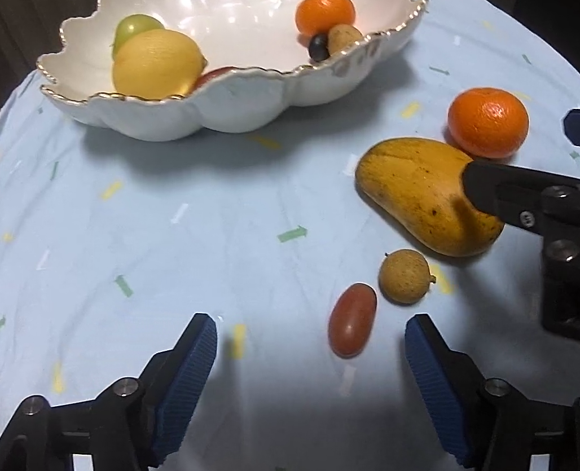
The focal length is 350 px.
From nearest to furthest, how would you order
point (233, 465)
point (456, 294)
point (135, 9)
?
point (233, 465) → point (456, 294) → point (135, 9)

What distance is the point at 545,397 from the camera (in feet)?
0.361

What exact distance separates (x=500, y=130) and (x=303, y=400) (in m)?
0.161

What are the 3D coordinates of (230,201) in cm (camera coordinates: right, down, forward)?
(-3.1, -1.8, 18.0)

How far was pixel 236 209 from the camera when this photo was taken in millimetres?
177

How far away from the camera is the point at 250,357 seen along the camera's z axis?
139mm

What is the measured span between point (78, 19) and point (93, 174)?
0.159 metres

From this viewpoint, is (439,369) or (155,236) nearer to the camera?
(439,369)

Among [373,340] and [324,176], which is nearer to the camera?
[373,340]

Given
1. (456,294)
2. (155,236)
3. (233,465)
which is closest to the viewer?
(233,465)

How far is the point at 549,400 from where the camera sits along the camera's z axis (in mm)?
109

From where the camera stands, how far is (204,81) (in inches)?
7.99

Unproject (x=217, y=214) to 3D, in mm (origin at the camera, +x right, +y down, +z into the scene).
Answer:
(-38, -11, 177)

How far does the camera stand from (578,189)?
0.217 feet

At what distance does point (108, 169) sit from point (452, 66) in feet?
0.840

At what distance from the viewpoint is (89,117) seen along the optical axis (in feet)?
0.550

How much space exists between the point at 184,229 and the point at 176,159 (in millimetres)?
51

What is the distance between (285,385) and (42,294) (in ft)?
0.481

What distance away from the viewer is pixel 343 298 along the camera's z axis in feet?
0.452

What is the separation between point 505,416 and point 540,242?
0.127 m

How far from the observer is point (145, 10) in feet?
0.853

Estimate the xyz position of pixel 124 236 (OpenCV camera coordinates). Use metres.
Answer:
(-0.091, 0.001, 0.175)

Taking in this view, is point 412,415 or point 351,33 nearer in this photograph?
point 412,415
